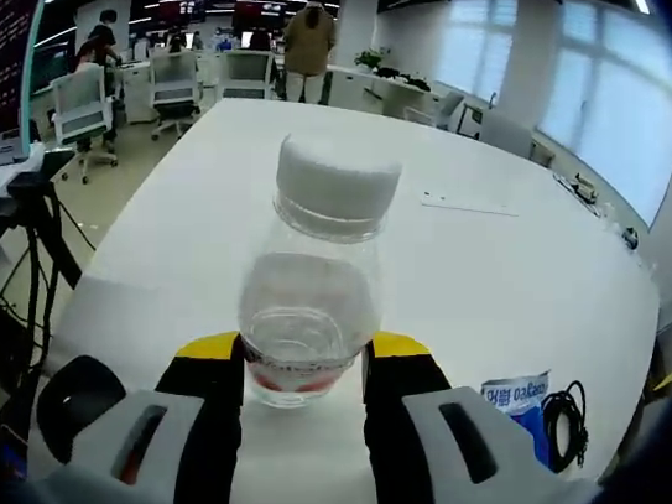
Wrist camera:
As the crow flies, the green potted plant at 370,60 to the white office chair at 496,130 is 92 in.
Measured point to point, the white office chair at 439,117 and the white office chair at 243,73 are 76 in apart.
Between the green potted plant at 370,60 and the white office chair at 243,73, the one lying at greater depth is the green potted plant.
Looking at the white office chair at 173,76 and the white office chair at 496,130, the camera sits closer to the white office chair at 496,130.
